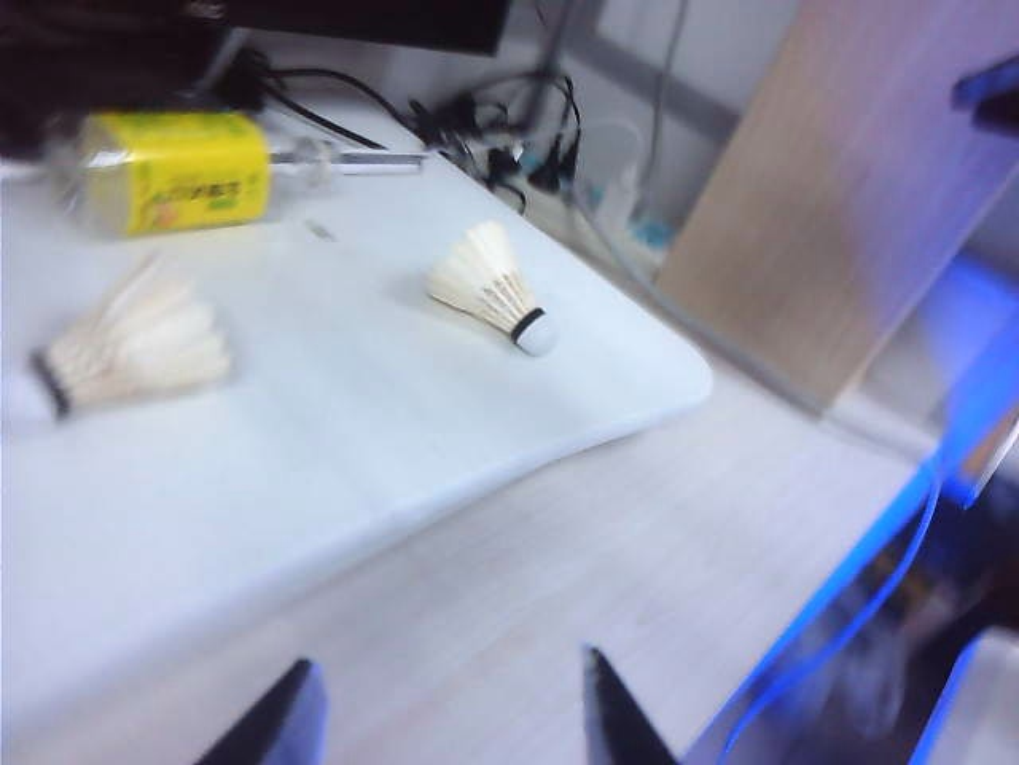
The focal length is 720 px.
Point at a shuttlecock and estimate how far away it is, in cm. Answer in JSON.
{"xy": [150, 341], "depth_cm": 30.1}
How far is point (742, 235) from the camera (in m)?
0.64
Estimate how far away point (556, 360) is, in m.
0.46
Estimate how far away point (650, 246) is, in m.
0.74
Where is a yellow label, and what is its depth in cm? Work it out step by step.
Position in the image: (196, 166)
Endpoints: (128, 172), (268, 159)
Apparent span = sqrt((268 - 128)**2 + (172 - 159)**2) = 141 px
Actual span ~ 8.0 cm
Distance from the camera = focal length * actual span / apparent span = 720 * 8.0 / 141 = 40.9 cm
